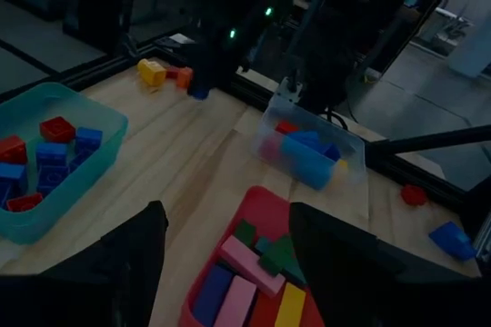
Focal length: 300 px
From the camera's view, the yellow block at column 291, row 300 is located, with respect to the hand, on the right.
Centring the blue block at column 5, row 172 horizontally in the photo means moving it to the right.
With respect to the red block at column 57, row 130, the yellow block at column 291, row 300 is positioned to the right in the frame.
